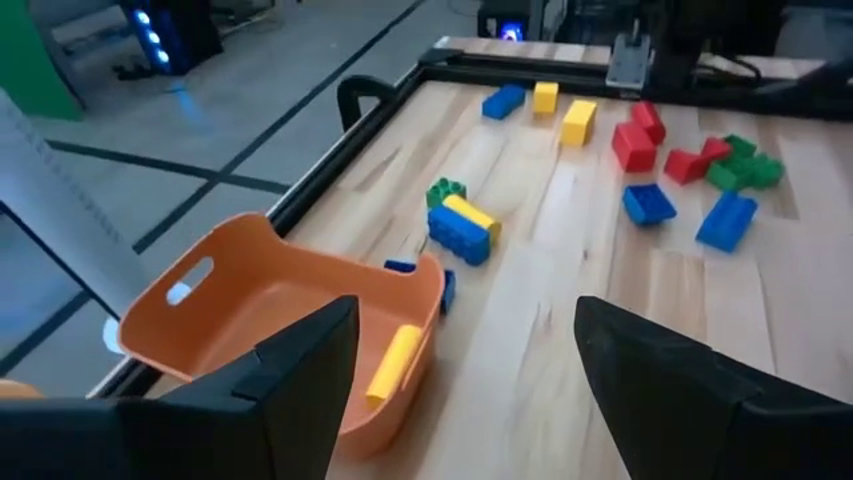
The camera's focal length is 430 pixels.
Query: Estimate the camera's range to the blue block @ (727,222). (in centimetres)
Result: 39.8 cm
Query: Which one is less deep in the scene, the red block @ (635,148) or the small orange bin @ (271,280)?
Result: the small orange bin
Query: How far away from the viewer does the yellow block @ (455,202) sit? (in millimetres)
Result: 435 mm
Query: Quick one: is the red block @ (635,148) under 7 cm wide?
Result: yep
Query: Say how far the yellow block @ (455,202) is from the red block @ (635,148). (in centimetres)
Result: 21.5 cm
